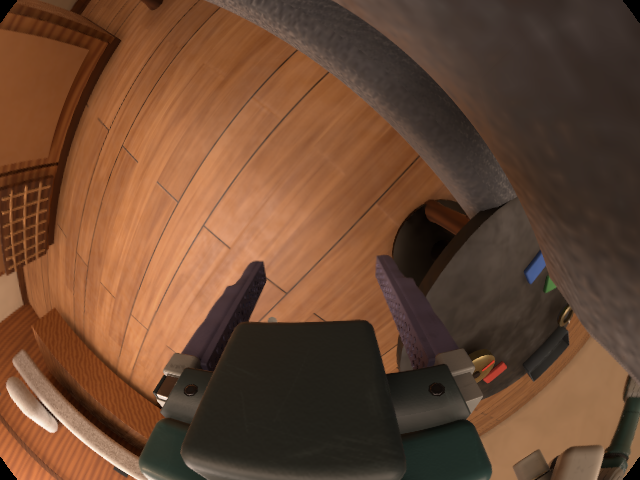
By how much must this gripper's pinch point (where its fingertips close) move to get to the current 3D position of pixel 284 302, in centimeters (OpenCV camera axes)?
(-13.2, 21.2, 67.1)

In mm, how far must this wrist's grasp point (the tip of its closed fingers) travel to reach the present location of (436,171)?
270

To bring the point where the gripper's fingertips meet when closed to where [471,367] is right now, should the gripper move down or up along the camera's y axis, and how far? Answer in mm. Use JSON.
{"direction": "down", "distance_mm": 22}

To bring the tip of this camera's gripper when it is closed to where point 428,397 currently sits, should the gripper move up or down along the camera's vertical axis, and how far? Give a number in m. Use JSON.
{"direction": "down", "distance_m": 0.019}

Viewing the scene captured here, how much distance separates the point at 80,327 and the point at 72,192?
1.134 meters

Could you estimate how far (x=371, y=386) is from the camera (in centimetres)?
3.1

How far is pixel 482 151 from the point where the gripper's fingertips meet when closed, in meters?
0.266

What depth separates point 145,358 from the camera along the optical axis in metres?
1.024

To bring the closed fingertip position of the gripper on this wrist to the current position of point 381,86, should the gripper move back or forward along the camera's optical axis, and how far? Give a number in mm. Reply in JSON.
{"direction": "forward", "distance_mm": 73}

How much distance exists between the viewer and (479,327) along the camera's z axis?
32.5 centimetres

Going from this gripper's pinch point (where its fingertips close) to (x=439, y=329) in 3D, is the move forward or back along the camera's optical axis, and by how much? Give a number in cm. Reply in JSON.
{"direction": "back", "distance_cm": 8.5}

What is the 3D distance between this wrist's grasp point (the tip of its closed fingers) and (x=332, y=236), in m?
0.589

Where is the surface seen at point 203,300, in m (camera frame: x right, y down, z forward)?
(-0.477, 0.248, 0.850)

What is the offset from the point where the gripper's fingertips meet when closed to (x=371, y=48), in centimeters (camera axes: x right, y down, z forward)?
(6.2, -25.2, 4.2)

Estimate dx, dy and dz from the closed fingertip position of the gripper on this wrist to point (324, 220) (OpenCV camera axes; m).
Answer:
(0.014, -0.083, 0.570)

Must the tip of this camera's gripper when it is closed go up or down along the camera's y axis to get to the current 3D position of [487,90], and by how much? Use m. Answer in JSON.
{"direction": "up", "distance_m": 0.066}

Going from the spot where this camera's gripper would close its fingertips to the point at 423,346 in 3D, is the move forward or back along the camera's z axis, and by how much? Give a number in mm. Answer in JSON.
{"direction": "back", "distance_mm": 92}

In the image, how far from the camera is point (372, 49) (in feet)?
0.688

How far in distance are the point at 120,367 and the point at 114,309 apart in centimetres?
70.0

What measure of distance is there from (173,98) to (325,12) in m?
0.699
